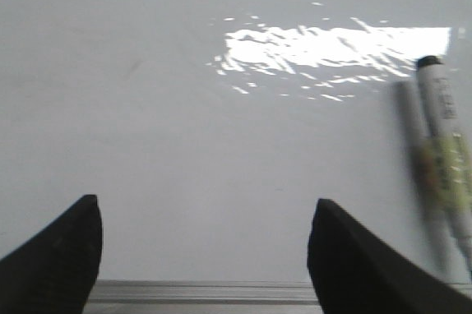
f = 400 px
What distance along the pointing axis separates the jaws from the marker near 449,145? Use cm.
11.0
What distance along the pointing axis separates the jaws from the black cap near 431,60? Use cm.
14.7
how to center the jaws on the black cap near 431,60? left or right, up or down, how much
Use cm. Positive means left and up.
[-13.9, +1.2]
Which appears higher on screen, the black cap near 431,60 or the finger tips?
the black cap near 431,60
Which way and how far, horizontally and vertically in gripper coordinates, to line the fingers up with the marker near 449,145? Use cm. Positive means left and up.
[-13.8, -2.8]
